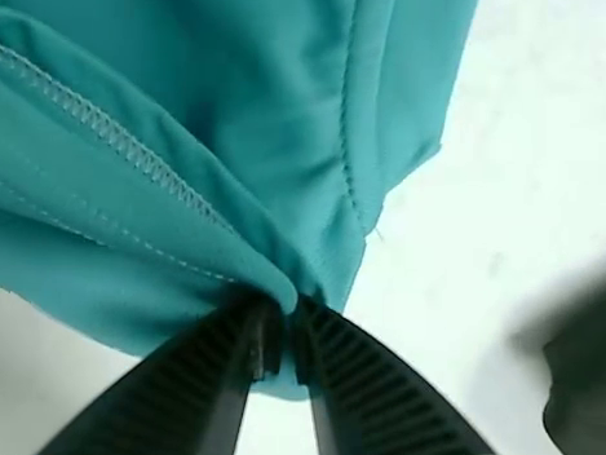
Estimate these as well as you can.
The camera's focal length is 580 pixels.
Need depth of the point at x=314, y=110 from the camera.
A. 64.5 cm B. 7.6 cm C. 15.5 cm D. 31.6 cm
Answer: C
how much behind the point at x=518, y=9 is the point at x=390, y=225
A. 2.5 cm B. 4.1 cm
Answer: A
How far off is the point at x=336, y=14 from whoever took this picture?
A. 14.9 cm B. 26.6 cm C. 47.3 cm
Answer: A
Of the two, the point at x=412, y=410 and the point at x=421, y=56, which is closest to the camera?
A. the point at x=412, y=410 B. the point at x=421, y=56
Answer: A
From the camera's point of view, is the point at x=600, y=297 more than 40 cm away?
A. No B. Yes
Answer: A
